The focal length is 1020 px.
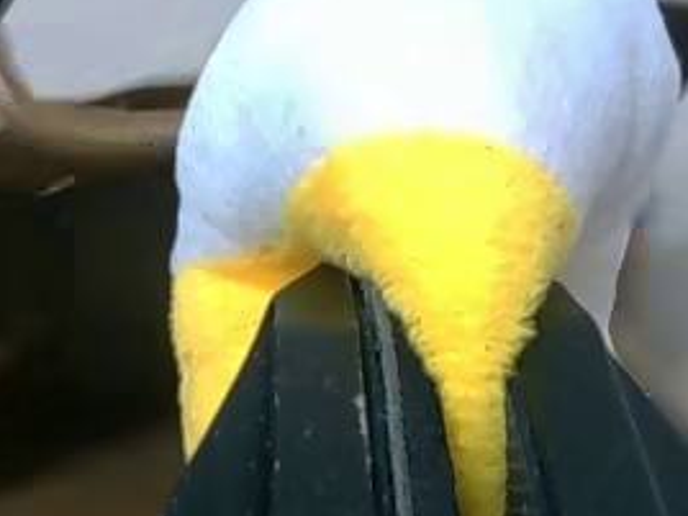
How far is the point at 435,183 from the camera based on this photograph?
0.077m

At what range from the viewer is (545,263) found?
77 mm

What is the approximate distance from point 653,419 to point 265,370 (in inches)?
1.03

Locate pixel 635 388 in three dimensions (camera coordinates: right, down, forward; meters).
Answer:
(0.020, 0.009, 0.071)

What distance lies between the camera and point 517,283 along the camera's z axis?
0.074 m

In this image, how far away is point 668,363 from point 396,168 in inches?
9.79

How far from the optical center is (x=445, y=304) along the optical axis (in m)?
0.071

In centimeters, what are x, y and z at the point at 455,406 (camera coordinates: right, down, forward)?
(0.7, 1.0, 6.8)

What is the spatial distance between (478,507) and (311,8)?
0.186 ft

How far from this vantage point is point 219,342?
97 mm

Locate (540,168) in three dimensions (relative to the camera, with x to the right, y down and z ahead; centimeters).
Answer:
(1.6, -0.7, 8.1)

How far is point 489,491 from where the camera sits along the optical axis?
66mm

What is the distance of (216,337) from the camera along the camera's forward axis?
0.321 ft

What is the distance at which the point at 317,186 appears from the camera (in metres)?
0.084

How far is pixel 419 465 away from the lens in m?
0.064
